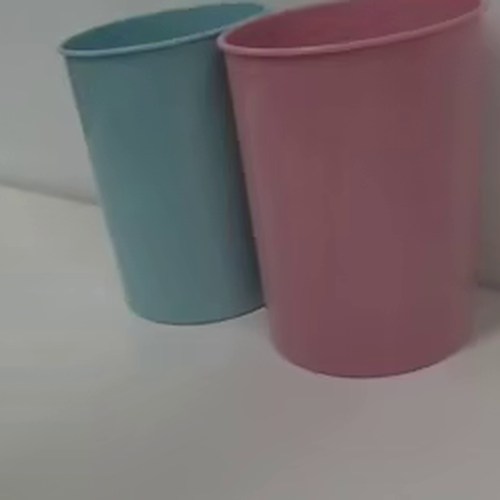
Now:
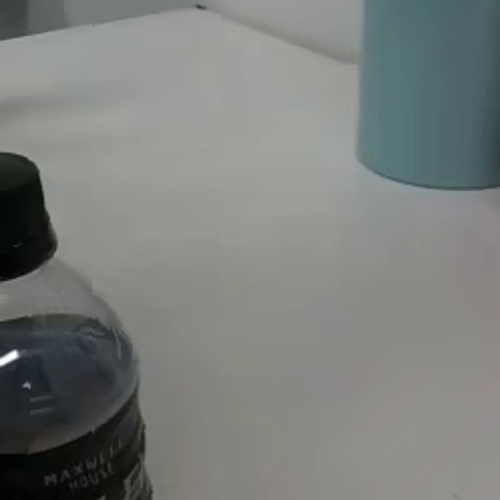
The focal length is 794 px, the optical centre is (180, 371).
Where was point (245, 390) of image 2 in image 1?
out of view
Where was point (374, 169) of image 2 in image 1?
[145, 318]
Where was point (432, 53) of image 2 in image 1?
[164, 212]
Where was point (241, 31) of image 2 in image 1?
out of view
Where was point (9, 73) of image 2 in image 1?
out of view
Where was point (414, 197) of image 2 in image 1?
[186, 339]
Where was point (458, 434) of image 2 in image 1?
out of view
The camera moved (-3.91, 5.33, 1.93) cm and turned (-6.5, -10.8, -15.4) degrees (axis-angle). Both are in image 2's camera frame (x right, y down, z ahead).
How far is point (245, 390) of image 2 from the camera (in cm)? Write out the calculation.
In image 1: out of view, so can't triangulate
Estimated depth ≈ 41.6 cm
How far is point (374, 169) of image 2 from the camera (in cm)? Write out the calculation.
In image 1: (145, 318)
Lens distortion: small
With the camera's turn undone = (145, 318) rotated by (6.5, 10.8, 15.4) degrees = (323, 239)
Disparity in y = 239 - 169 = 70 px
Pixels from centre = 239 - 371 = -132 px
Depth = (focal length * move down - pixels from centre * move ahead) / disparity = (794 * 5.33 - (-132) * 1.93) / 70 = (4232.02 - (-254.76)) / 70 = 4486.78 / 70 = 64.1 cm
